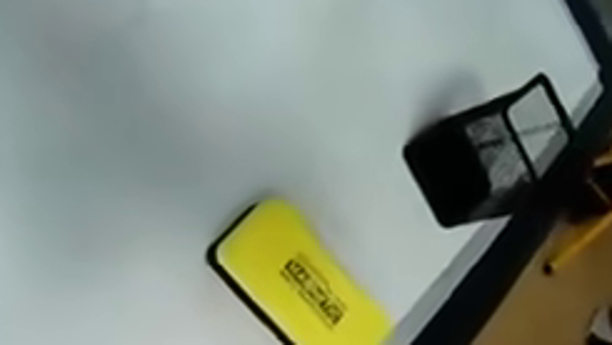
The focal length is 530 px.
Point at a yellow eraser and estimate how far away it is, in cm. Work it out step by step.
Pixel: (271, 256)
Edges: (268, 327), (337, 261)
Size in the image = √((337 - 268)² + (327 - 261)²) = 95 px
True size ≈ 5.3 cm
Depth = focal length × true size / size in the image = 530 × 5.3 / 95 = 29.6 cm
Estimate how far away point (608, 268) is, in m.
2.154
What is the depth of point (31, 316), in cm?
22.3
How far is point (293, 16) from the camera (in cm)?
34.4
